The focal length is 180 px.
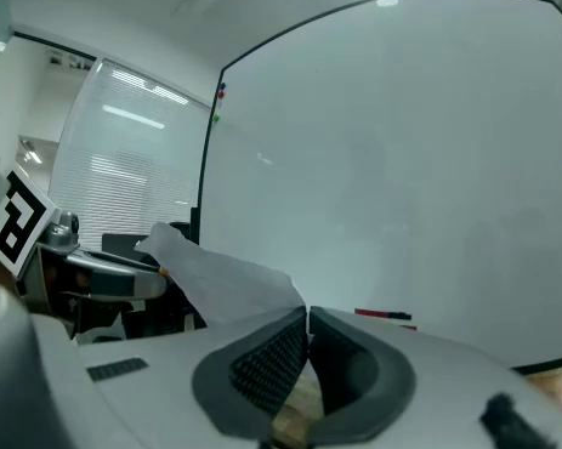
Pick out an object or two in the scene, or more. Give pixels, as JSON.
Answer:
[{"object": "paper", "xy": [221, 278]}]

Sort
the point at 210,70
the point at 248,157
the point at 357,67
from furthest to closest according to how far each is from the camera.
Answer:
the point at 210,70
the point at 248,157
the point at 357,67

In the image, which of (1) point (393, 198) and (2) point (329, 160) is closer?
(1) point (393, 198)

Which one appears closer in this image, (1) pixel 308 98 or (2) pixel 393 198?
(2) pixel 393 198

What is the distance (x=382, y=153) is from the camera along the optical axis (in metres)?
0.26

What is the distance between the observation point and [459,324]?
0.18m

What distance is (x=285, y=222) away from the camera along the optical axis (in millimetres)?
372

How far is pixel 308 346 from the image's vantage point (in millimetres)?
100

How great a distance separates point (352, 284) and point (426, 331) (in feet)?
0.47

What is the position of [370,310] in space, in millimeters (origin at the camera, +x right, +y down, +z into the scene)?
(144, 144, 265)

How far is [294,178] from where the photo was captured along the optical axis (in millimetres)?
366

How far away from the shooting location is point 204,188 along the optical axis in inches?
22.44

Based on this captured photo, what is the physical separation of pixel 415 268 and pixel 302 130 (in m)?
0.34

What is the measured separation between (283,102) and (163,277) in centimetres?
43.6

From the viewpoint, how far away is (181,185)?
5.328 feet

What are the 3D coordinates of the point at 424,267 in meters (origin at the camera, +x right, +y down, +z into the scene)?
(0.211, 0.067, 0.221)

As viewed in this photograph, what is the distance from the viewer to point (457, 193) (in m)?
0.19

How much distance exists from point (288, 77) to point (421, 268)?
1.728 ft
